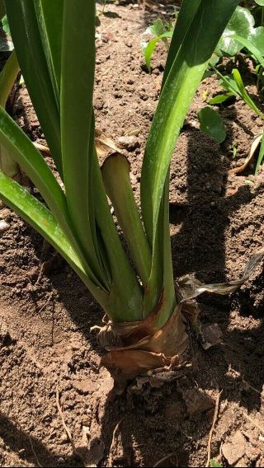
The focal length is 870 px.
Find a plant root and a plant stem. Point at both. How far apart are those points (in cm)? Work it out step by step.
Plant root: at (213, 428), depth ≈ 92.8 cm
Plant stem: at (126, 212), depth ≈ 88.2 cm
Offset across the image ≈ 24.6 cm
Depth offset = 92.8 - 88.2 = 4.6 cm
Straight-line distance = √(offset across the image² + depth offset²) = √(24.6² + 4.6²) = 25.0 cm
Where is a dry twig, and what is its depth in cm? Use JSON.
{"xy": [66, 427], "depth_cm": 95.3}
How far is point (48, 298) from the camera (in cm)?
106.7
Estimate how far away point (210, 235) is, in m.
1.098
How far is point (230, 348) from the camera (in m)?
0.999
